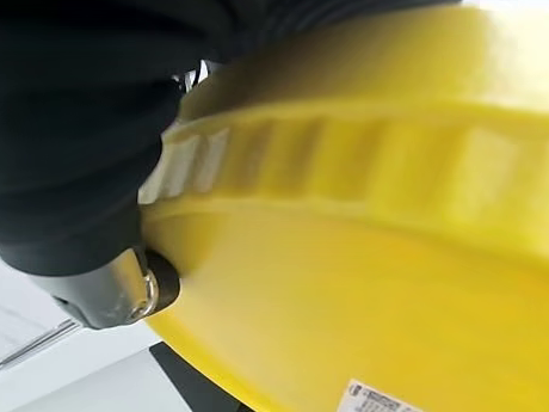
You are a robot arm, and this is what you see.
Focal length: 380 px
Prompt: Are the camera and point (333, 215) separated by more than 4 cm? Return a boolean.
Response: true

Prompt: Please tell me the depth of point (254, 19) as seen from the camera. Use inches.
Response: 2.5 in

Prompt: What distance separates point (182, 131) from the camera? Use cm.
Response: 8.2 cm

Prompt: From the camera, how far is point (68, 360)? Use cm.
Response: 32.5 cm

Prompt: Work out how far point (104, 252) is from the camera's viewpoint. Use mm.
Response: 72 mm

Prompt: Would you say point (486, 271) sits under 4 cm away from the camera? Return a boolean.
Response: false

